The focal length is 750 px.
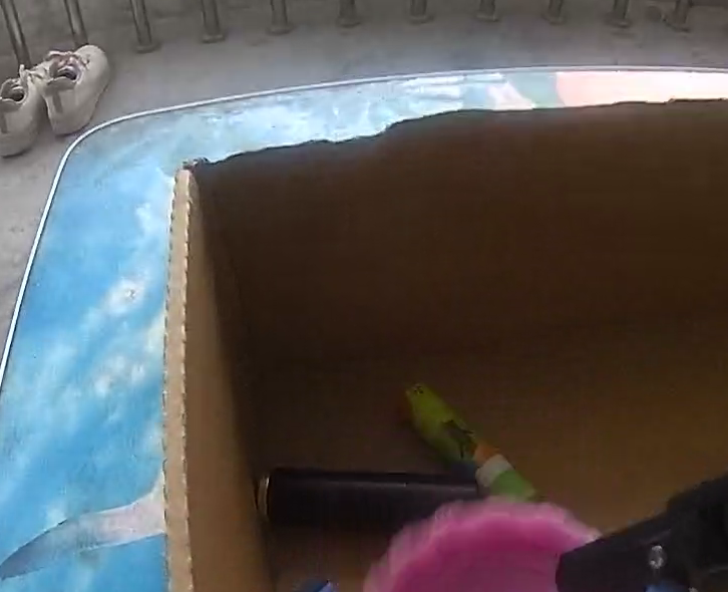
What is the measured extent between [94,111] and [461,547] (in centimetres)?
143.5

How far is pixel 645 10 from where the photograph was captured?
62.15 inches

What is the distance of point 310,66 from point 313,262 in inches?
50.15

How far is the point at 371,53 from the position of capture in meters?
1.50

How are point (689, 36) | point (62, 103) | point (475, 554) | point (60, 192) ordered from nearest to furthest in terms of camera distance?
point (475, 554) < point (60, 192) < point (62, 103) < point (689, 36)

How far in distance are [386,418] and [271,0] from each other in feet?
4.84

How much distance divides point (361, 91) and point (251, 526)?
1.076 feet

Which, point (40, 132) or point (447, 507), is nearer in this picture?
point (447, 507)

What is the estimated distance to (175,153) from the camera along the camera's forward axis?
439 mm

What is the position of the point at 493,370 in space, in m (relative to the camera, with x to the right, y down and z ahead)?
(0.056, 0.032, 0.317)

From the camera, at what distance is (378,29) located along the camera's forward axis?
156.1 centimetres

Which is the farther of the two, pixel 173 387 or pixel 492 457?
pixel 492 457

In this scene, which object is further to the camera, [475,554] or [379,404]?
[379,404]

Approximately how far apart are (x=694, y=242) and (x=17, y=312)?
0.33 m

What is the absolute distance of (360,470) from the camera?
288 millimetres

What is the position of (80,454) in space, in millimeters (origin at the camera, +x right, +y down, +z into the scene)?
(-124, 63, 301)

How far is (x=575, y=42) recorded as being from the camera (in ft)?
4.93

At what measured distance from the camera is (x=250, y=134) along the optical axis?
17.59 inches

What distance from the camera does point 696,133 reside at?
0.26 meters

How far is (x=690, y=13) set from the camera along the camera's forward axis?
1574mm

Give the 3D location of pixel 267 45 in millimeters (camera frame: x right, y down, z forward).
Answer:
(-220, -541, 1546)

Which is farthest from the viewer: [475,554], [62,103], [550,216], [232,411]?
[62,103]

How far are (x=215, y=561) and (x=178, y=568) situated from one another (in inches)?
0.96
